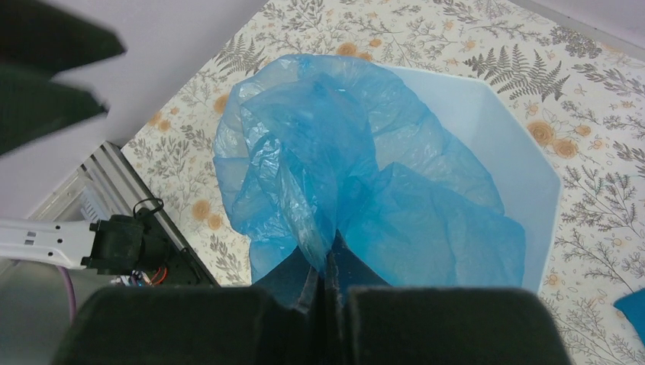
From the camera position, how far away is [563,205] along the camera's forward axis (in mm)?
450

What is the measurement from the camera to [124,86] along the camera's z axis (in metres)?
0.67

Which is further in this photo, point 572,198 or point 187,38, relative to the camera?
point 187,38

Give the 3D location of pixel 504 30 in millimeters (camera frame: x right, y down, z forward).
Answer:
(310, -257, 555)

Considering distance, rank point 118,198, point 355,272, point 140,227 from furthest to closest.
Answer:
point 118,198 → point 140,227 → point 355,272

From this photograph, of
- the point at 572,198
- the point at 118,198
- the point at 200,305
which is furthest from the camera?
the point at 118,198

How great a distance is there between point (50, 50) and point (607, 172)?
1.985 feet

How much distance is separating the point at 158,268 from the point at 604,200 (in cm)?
69.1

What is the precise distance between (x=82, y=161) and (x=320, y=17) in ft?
1.96

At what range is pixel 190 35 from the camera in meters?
0.70

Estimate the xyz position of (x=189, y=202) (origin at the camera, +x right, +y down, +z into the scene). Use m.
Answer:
(-0.248, 0.038, 0.616)

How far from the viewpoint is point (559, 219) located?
446mm

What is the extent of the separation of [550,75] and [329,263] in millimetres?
582

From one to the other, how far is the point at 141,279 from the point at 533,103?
28.76 inches

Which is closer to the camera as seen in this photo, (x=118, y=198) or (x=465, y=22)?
(x=465, y=22)

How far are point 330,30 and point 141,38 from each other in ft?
1.20

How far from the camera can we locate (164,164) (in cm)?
66.0

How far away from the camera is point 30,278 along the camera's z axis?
25.95 inches

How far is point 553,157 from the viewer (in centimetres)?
47.3

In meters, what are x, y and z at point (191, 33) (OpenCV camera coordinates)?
(-0.277, -0.315, 0.698)

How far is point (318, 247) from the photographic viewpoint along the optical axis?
10.4 centimetres

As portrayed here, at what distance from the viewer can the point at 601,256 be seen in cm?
42.1
